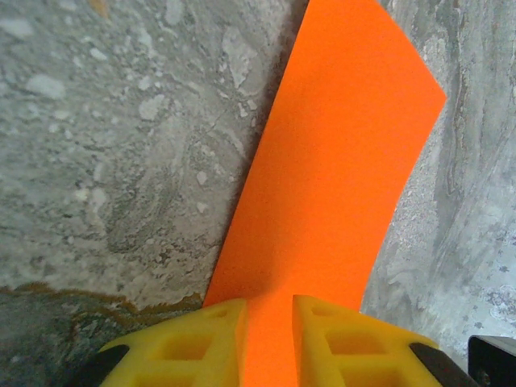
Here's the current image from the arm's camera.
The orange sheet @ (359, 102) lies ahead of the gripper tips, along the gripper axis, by 3.3 centimeters.
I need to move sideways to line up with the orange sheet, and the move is 2.9 centimeters to the right.
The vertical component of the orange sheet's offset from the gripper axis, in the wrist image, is 5.5 centimeters up.
